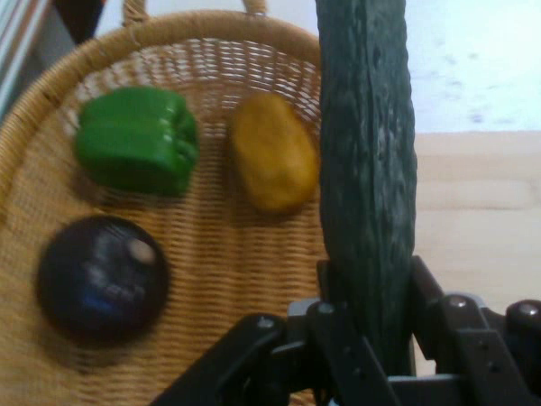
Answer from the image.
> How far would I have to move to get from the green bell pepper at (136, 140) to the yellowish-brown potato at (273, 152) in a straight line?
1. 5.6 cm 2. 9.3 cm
2
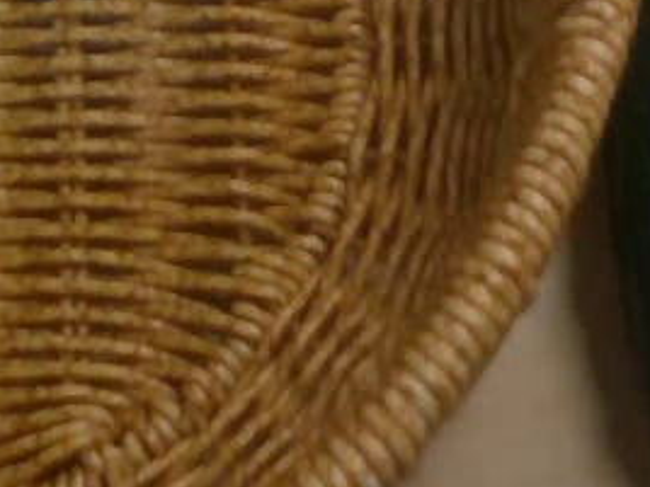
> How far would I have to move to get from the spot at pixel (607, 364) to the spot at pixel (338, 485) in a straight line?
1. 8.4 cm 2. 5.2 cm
1
